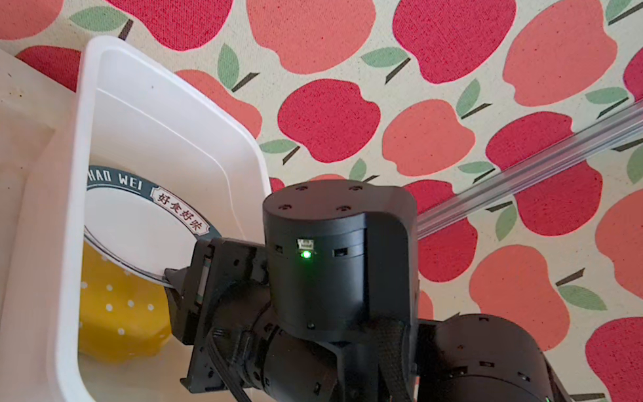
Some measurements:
Relative to the camera, the white plate near (136, 223) sits at a depth of 432 millimetres.
From the lens, the point at (543, 47) is about 762 millimetres away.
Out of the point at (345, 166) and the point at (429, 241), closest to the camera is the point at (345, 166).
